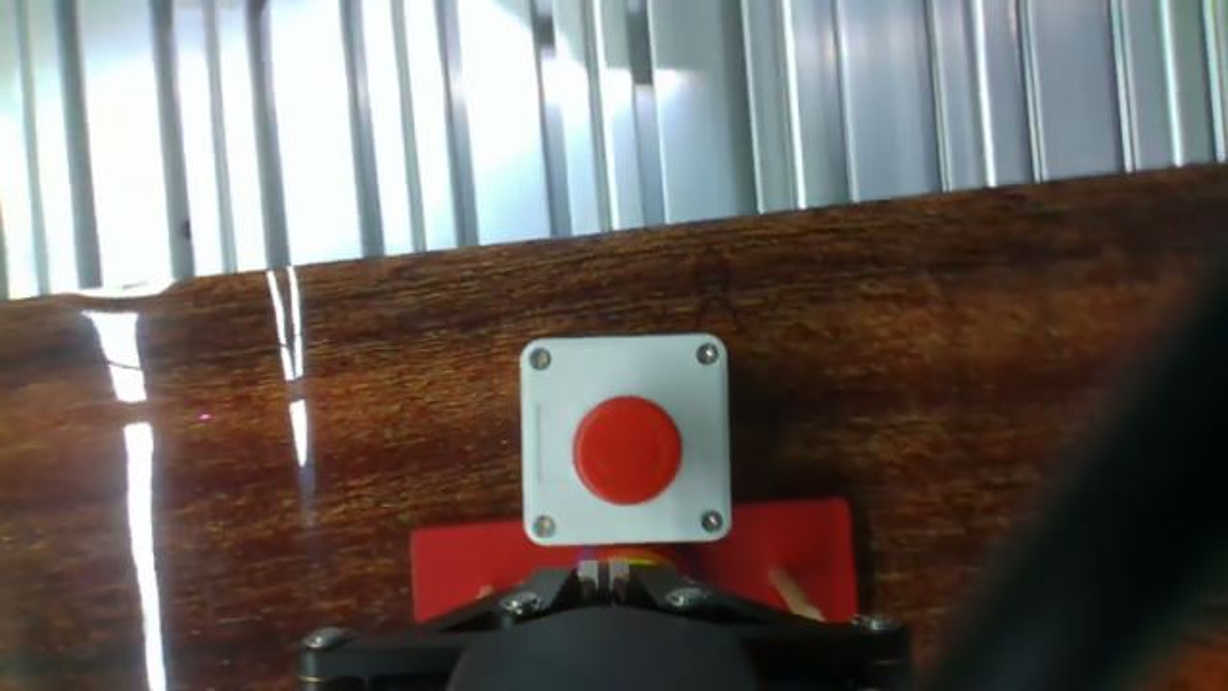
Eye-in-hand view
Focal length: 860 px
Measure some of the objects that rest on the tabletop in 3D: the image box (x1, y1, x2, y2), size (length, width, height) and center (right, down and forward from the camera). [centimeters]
1. white box with red button: [520, 334, 731, 545], [7.1, 7.0, 9.8], [0.4, 3.3, 31.9] cm

